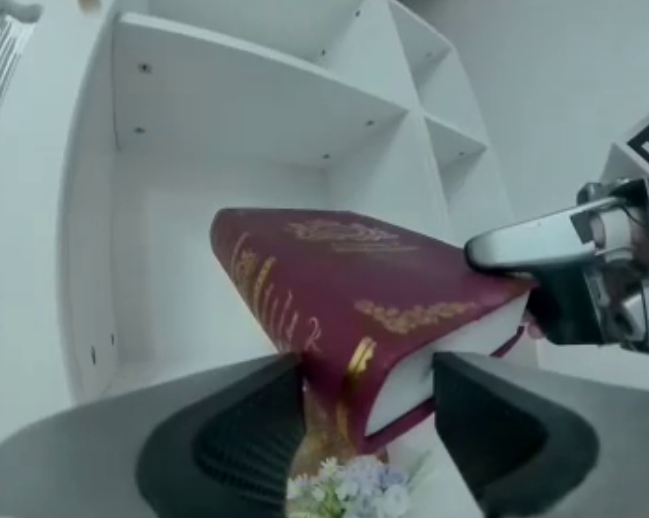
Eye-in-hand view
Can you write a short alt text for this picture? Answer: A thick dark red book held up in front of empty white shelves, seen from between a robot's gripper fingers.
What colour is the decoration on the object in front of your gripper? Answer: The decoration is gold.
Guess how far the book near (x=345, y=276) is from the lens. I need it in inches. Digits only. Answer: 5.2
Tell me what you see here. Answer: I see a thick maroon hardcover book near my gripper fingers, with another gripper at its right end, empty white shelving behind it and some pale flowers below.
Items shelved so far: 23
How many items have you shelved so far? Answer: I have shelved 23 items so far.
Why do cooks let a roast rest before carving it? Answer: Resting lets the juices settle back through the meat, so less runs out when it is cut.
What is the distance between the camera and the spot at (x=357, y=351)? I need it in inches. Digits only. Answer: 4.1
